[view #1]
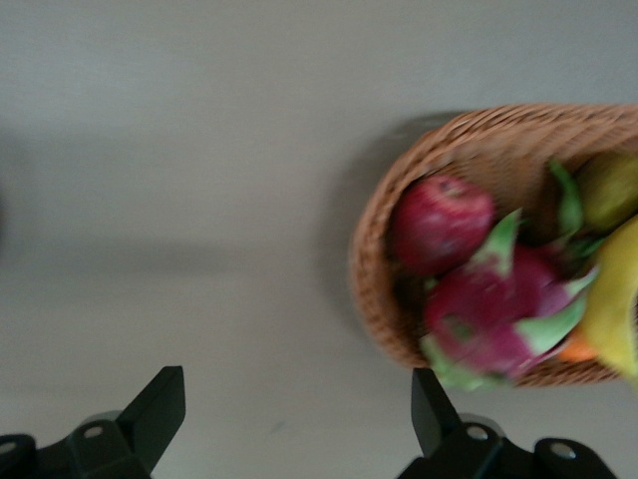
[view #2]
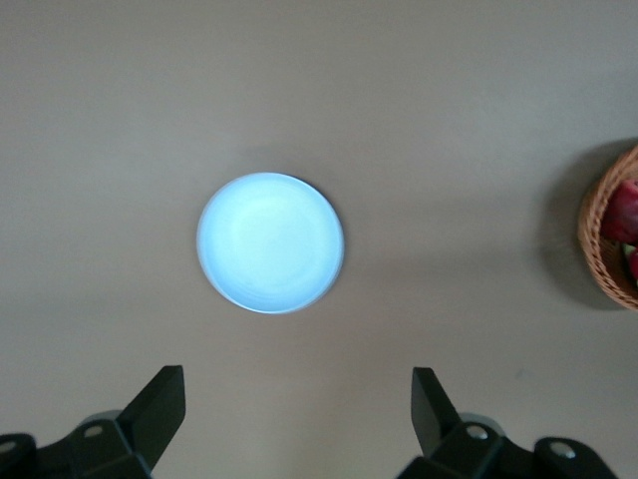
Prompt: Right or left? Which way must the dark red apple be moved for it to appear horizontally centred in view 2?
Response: Left

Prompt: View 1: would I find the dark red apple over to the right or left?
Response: Right

